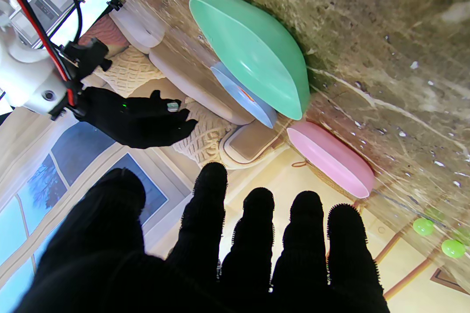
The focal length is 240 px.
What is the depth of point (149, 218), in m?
0.647
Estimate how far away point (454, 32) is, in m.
0.087
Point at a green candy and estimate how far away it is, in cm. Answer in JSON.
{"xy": [453, 247], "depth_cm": 24.9}
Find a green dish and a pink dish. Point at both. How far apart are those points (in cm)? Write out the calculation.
Green dish: pixel (252, 25), depth ≈ 16.1 cm
Pink dish: pixel (321, 148), depth ≈ 26.8 cm
Difference across the image ≈ 11.9 cm
Depth difference = 26.8 − 16.1 = 10.7 cm
Total distance = √(difference across the image² + depth difference²) = √(11.9² + 10.7²) = 16.0 cm
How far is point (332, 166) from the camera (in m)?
0.346
